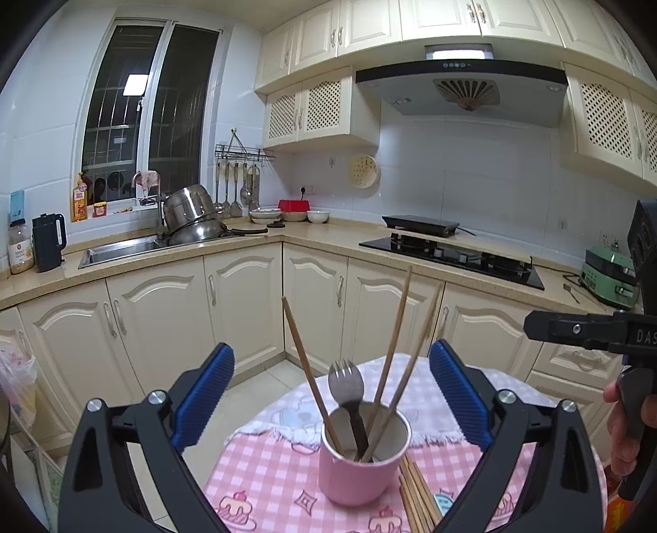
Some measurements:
Which lies at a shorter distance from the camera: the fork at (346, 383) or the spot at (279, 208)? Reply in plain English. -> Of the fork at (346, 383) and the spot at (279, 208), the camera is closer to the fork at (346, 383).
In this picture, how far from the camera is the spot at (400, 239)? Reply in plain English. -> Seen from the camera, the spot at (400, 239) lies at a depth of 1083 millimetres.
Which is closer: the spot at (311, 283), the spot at (244, 462)? Reply in plain English. -> Looking at the spot at (311, 283) and the spot at (244, 462), what sits nearer the lens is the spot at (244, 462).
